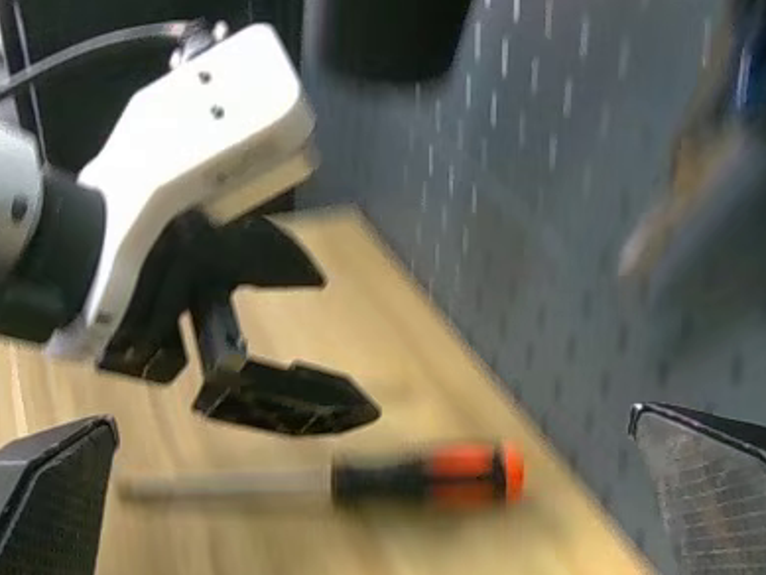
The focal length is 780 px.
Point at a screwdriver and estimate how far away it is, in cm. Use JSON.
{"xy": [457, 473], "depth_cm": 36.2}
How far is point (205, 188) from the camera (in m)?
0.246
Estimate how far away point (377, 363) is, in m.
0.433
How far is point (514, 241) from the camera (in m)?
0.406
